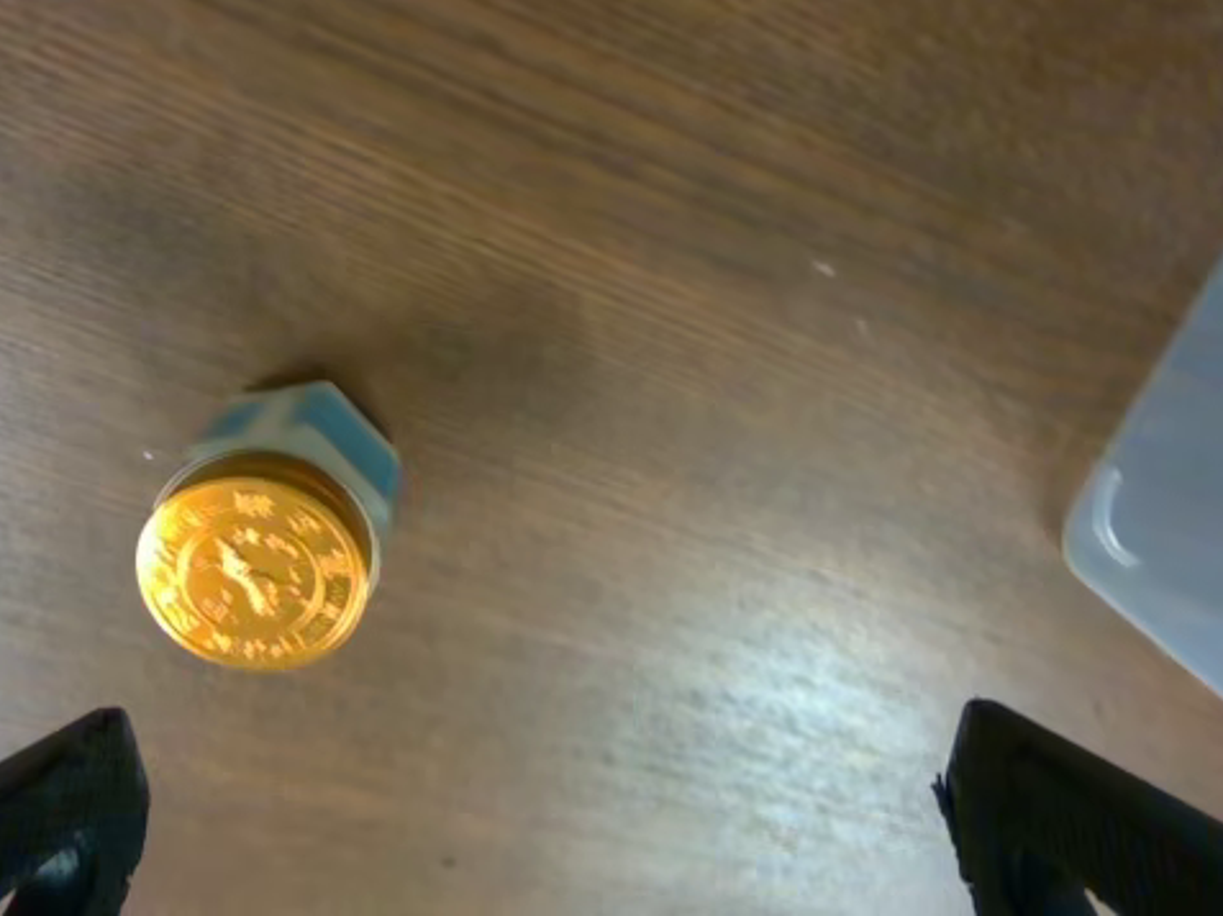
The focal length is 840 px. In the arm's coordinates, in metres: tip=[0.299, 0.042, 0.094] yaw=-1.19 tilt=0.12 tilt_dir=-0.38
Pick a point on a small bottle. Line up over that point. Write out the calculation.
Small bottle: at (257, 552)
Going straight down, the gripper lands at: (511, 440)
Offset right in the image ≈ -0.044 m
Offset up in the image ≈ 0.000 m
Image right, in the arm's axes = (cos(yaw), sin(yaw)) = (cos(-1.19), sin(-1.19)) = (0.372, -0.928)
Image up, in the arm's axes = (-sin(yaw), cos(yaw)) = (0.928, 0.372)
Move = offset right · image right + offset up · image up = -0.044 · (0.372, -0.928) + 0.000 · (0.928, 0.372) = (-0.016, 0.041) m
New position = tip + move = (0.299, 0.042) + (-0.016, 0.041) = (0.283, 0.083) m
Length of the move = √((-0.016)² + 0.041²) = 0.044 m
Lined up already (within 0.02 m)? 0.044 ≥ 0.02, so no
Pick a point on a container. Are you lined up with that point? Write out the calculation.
Container: at (1221, 519)
Going straight down, the gripper lands at: (511, 440)
Offset right in the image ≈ 0.190 m
Offset up in the image ≈ -0.026 m
Image right, in the arm's axes = (cos(yaw), sin(yaw)) = (cos(-1.19), sin(-1.19)) = (0.372, -0.928)
Image up, in the arm's axes = (-sin(yaw), cos(yaw)) = (0.928, 0.372)
Move = offset right · image right + offset up · image up = 0.190 · (0.372, -0.928) + (-0.026) · (0.928, 0.372) = (0.047, -0.186) m
New position = tip + move = (0.299, 0.042) + (0.047, -0.186) = (0.346, -0.144) m
Length of the move = √(0.047² + (-0.186)²) = 0.192 m
Lined up (within 0.02 m)? 0.192 ≥ 0.02, so no
